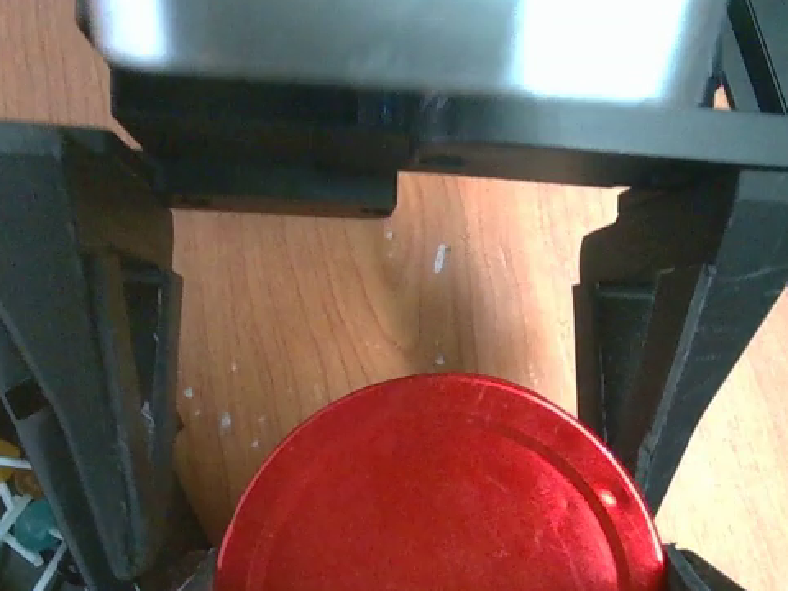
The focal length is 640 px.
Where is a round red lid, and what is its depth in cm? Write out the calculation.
Position in the image: (439, 581)
Edge pixels: (219, 563), (662, 563)
Size in the image = 662 - 219 = 443 px
Physical size ≈ 6.0 cm
Distance = focal length × physical size / size in the image = 640 × 6.0 / 443 = 8.7 cm
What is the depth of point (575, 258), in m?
0.221
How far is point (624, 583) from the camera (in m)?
0.086
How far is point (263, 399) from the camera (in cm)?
21.1
